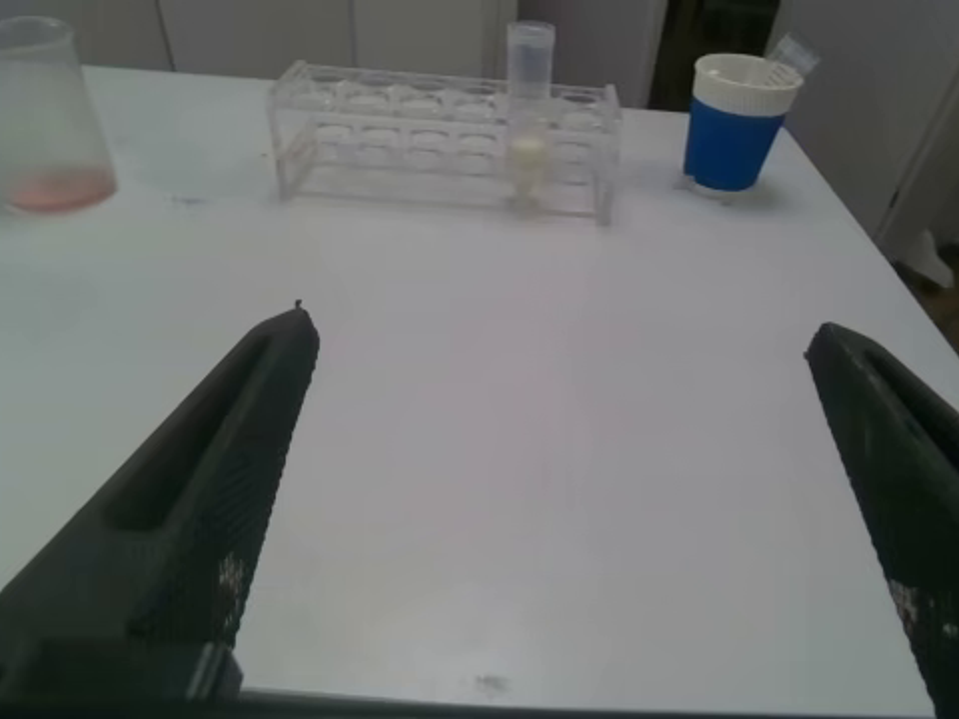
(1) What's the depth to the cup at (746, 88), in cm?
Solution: about 44.9 cm
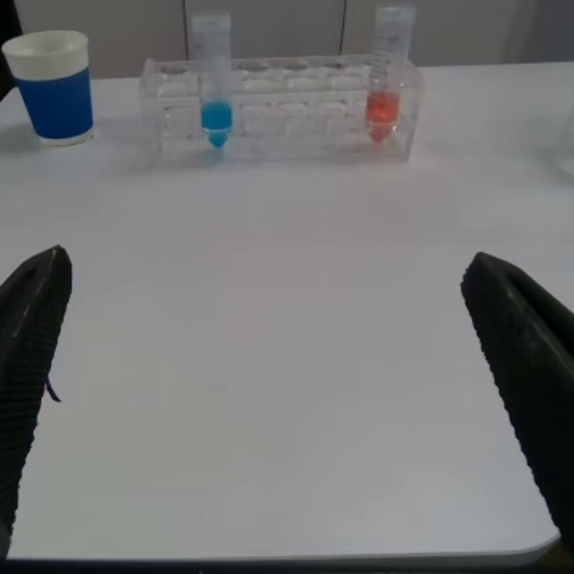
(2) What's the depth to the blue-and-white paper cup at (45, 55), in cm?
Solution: about 44.8 cm
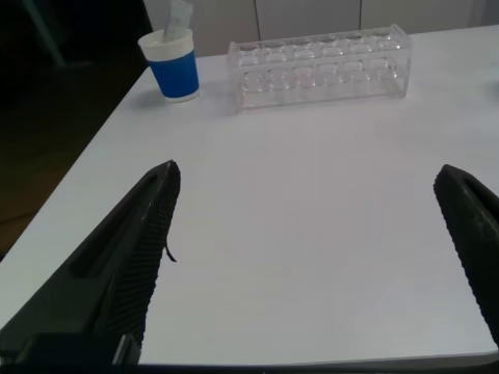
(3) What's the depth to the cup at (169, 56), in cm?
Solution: about 46.9 cm
